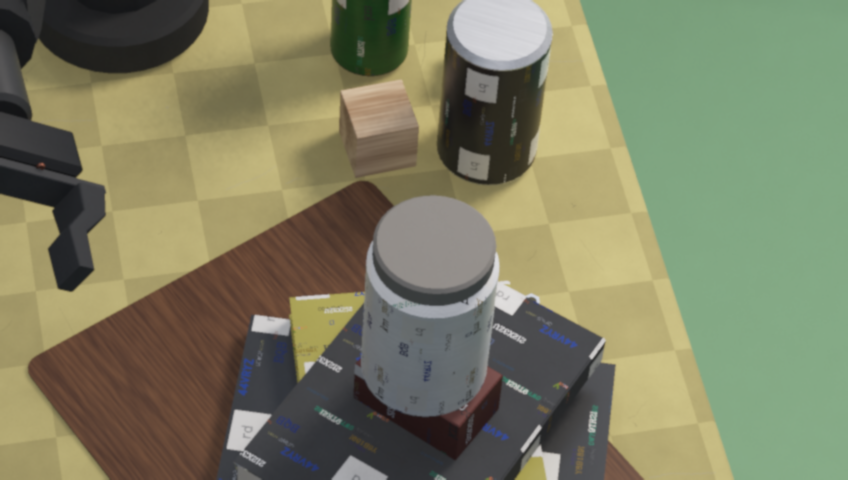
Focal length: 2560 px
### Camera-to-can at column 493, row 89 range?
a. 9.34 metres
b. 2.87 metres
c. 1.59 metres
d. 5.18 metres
c.

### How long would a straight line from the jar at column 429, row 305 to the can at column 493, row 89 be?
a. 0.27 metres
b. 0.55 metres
a.

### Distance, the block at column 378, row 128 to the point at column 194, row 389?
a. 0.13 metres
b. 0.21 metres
b.

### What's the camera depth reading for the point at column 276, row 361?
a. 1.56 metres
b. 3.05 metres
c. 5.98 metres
a.

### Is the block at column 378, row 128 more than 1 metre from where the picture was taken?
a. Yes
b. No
a.

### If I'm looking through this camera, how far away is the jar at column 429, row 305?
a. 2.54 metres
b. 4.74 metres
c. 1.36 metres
c.

